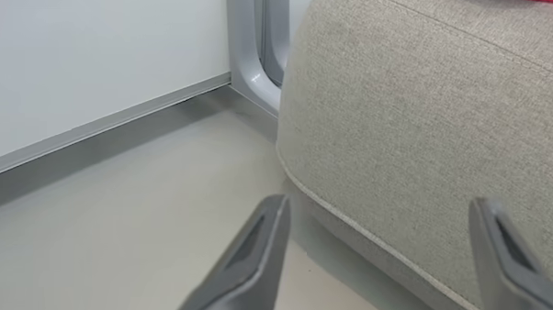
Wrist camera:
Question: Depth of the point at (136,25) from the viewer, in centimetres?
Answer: approx. 62.2 centimetres

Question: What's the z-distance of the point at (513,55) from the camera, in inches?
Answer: approx. 12.2 inches

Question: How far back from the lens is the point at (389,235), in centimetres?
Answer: approx. 41.6 centimetres

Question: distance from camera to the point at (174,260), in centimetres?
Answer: approx. 57.1 centimetres

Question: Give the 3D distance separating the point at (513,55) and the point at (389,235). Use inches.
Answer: approx. 7.7 inches

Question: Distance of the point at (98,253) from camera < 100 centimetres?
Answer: yep

